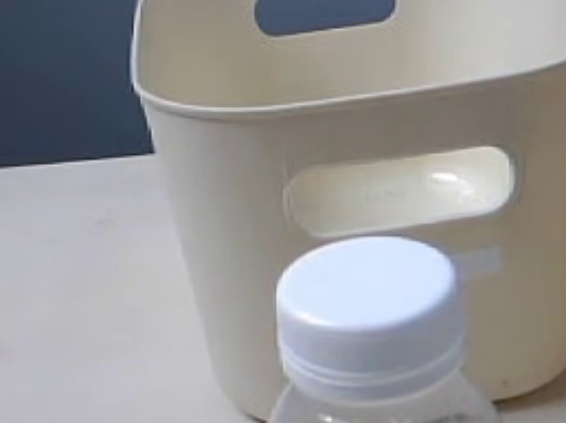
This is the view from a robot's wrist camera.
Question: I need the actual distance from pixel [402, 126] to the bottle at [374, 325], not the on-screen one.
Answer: About 6.8 inches

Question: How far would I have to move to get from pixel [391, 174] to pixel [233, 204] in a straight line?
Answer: About 10.2 inches

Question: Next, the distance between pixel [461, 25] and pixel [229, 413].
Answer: About 10.3 inches

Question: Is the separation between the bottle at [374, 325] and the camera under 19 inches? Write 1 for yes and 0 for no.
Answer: 1

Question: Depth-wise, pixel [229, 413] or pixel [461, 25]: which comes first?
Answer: Pixel [229, 413]

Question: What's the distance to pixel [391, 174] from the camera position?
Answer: About 25.0 inches

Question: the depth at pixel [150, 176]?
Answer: About 27.5 inches

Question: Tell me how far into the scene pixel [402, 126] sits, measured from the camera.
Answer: About 14.8 inches

